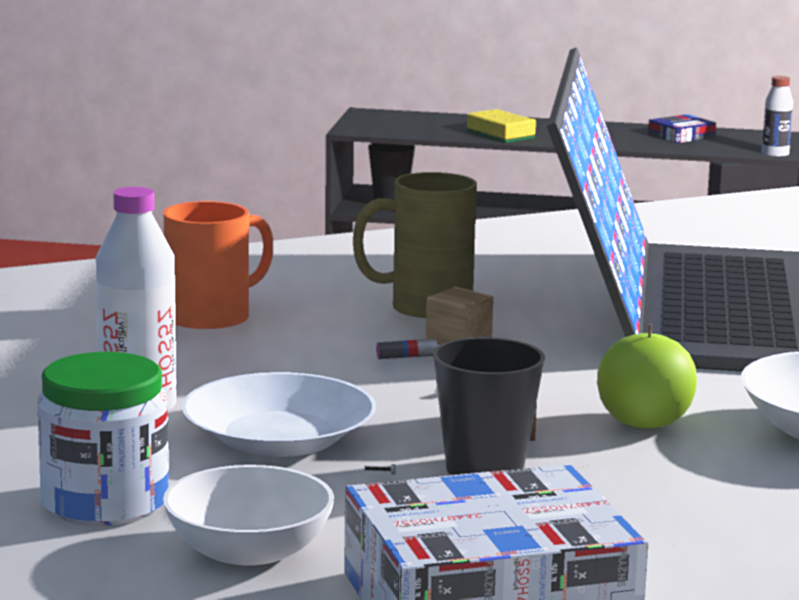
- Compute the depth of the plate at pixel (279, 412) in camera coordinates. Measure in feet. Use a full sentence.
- The plate at pixel (279, 412) has a depth from the camera of 5.1 feet.
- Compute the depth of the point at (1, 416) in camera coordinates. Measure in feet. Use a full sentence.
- The point at (1, 416) has a depth from the camera of 5.1 feet.
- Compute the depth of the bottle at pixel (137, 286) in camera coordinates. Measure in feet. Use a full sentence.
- The bottle at pixel (137, 286) has a depth from the camera of 5.0 feet.
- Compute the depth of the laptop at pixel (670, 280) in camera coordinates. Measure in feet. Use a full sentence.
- The laptop at pixel (670, 280) has a depth from the camera of 6.2 feet.
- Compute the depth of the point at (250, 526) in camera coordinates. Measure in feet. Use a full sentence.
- The point at (250, 526) has a depth from the camera of 4.5 feet.
